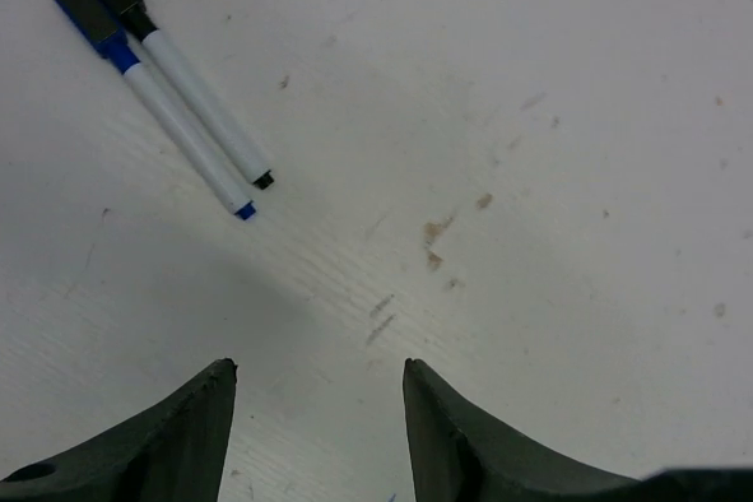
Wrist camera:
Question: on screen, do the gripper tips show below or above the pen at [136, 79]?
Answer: Below.

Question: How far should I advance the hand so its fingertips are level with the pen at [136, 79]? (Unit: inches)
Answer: 4.4 inches.

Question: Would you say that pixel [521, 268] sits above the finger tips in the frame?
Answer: Yes.

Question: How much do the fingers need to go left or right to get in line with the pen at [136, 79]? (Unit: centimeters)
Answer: Left: 7.7 centimeters.

